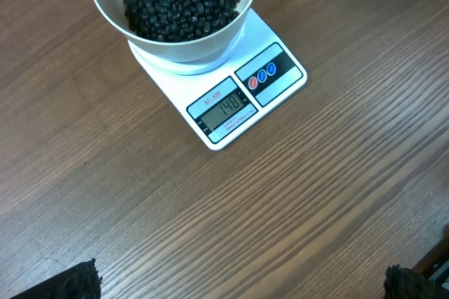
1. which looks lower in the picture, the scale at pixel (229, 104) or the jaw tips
the jaw tips
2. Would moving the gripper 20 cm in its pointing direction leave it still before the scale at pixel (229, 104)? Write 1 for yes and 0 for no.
1
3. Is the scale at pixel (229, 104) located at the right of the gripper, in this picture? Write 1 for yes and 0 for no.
0
